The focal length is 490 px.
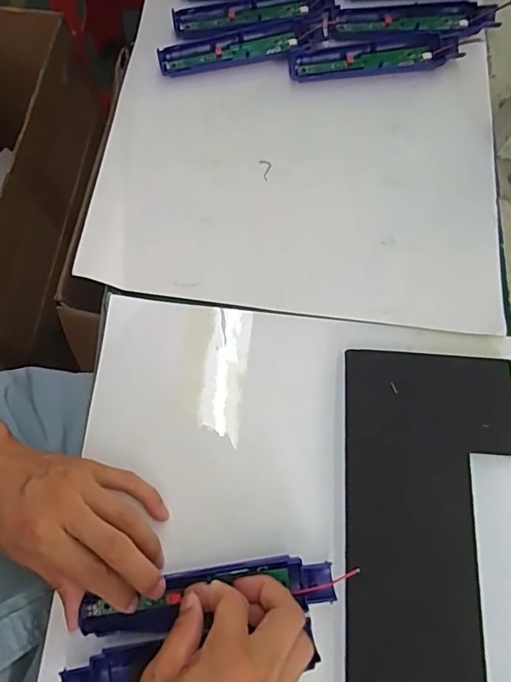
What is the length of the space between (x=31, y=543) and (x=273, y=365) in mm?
221

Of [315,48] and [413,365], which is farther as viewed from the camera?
[315,48]

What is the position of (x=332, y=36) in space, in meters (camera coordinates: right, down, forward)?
(0.079, -0.317, 0.505)

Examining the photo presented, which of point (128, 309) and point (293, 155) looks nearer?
point (128, 309)

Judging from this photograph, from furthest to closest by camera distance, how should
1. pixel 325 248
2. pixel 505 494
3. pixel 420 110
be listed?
pixel 420 110 → pixel 325 248 → pixel 505 494

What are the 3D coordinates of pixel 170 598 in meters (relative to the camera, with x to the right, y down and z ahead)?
(-0.060, 0.178, 0.351)

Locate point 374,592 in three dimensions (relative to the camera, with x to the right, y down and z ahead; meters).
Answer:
(0.208, 0.444, 0.920)

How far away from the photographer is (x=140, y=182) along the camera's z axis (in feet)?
1.461

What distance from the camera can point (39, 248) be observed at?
2.667 ft

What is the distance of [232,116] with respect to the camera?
1.573 ft

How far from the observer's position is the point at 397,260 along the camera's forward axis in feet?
1.471

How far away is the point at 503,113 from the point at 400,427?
324mm

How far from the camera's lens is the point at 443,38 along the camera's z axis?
511 millimetres

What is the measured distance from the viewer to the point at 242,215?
1.473 ft

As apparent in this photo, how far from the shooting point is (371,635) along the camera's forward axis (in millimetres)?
861

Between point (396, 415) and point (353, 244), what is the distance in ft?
0.505

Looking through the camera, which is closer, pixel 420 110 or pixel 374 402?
pixel 374 402

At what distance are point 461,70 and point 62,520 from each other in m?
0.546

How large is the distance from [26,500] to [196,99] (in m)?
0.391

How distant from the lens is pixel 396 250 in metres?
0.451

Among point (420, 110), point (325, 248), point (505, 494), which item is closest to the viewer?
point (505, 494)

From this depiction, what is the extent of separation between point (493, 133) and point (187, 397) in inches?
15.36

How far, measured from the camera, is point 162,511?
0.370 m
